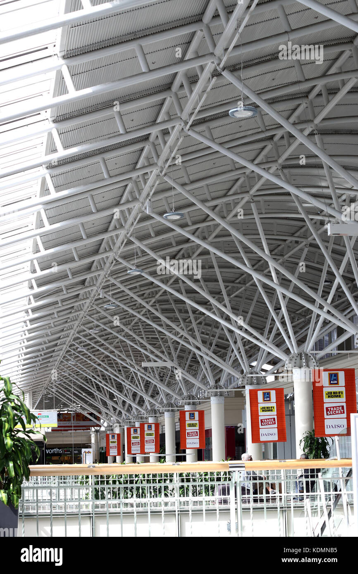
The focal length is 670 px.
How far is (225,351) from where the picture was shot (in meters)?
54.8

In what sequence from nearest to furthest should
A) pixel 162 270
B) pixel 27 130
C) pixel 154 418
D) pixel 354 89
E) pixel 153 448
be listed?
pixel 27 130 → pixel 354 89 → pixel 162 270 → pixel 153 448 → pixel 154 418

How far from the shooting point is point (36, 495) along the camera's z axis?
34.1 ft

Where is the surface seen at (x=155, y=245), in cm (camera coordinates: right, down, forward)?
(-99, -177, 2858)

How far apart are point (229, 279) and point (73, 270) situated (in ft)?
45.6

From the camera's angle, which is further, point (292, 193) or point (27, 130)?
point (292, 193)

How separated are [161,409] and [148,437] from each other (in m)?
17.8

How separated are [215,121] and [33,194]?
17.9ft

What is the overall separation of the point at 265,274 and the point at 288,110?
57.5ft

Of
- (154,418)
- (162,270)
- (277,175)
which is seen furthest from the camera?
(154,418)

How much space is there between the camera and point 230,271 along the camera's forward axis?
1387 inches

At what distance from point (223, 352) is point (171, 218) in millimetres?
41895

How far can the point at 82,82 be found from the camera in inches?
504

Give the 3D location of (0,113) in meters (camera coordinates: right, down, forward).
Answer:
(-3.42, -3.32, 12.88)

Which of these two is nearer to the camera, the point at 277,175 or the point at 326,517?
the point at 326,517

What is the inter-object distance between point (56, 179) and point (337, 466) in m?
11.0

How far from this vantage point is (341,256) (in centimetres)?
3247

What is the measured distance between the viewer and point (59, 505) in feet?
66.5

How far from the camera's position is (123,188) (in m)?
20.4

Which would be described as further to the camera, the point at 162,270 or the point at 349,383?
the point at 162,270

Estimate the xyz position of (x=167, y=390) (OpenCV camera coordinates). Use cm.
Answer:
(-90, 792, 5116)

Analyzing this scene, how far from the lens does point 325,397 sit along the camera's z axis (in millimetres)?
22594

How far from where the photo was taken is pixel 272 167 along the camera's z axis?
21.4 meters
